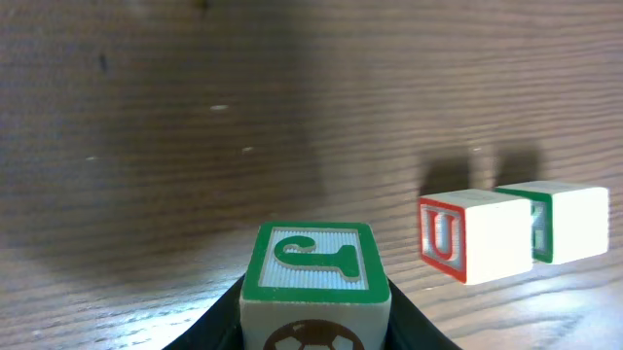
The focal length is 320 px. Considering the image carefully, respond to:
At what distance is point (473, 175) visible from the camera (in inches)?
5.98

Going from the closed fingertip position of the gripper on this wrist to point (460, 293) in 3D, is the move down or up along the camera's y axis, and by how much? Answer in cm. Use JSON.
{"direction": "down", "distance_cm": 2.4}

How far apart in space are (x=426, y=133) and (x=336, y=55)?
0.053 meters

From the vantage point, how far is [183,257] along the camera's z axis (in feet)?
0.375

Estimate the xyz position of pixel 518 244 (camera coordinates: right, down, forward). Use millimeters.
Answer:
(80, 27, 122)

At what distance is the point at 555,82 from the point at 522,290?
0.112 metres

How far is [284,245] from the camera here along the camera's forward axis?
78 millimetres

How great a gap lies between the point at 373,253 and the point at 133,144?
8.7 centimetres

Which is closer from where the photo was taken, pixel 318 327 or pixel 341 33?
pixel 318 327

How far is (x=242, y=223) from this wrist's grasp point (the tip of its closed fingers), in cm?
3.9

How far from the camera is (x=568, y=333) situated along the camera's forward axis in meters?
0.180

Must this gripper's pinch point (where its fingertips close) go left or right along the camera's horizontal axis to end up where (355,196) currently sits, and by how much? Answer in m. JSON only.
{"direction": "right", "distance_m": 0.018}

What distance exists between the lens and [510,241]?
0.397 ft

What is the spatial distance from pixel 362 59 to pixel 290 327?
0.106m

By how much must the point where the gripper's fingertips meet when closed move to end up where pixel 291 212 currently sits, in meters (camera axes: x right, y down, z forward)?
(-0.008, -0.019, 0.030)

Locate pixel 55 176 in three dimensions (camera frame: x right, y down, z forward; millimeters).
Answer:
(-83, 0, 101)

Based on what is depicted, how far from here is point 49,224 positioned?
101 millimetres

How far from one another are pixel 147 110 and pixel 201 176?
1.13 inches

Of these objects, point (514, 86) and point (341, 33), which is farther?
point (514, 86)

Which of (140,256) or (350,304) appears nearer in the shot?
(350,304)

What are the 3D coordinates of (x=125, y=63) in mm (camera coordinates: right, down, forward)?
(-63, -37, 105)

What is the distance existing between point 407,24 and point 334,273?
11.4 centimetres

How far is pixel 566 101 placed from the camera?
0.168 meters

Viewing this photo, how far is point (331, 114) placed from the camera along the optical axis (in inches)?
5.04

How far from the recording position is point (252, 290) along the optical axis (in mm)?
68

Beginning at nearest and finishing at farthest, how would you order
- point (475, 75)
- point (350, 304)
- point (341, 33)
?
point (350, 304) → point (341, 33) → point (475, 75)

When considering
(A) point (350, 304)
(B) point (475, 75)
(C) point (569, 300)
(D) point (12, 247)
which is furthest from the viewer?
(C) point (569, 300)
